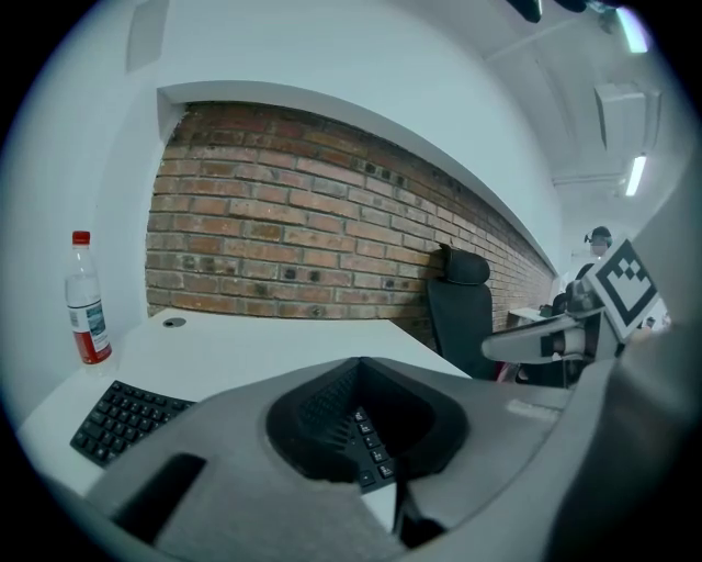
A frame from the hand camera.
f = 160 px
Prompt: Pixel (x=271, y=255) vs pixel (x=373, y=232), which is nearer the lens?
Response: pixel (x=271, y=255)

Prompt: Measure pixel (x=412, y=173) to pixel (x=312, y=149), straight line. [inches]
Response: approx. 16.1 inches

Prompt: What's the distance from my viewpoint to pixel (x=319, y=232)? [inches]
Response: approx. 20.1 inches

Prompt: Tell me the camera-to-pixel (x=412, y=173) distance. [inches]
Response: approx. 23.6 inches

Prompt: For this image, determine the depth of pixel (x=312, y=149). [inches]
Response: approx. 17.8 inches

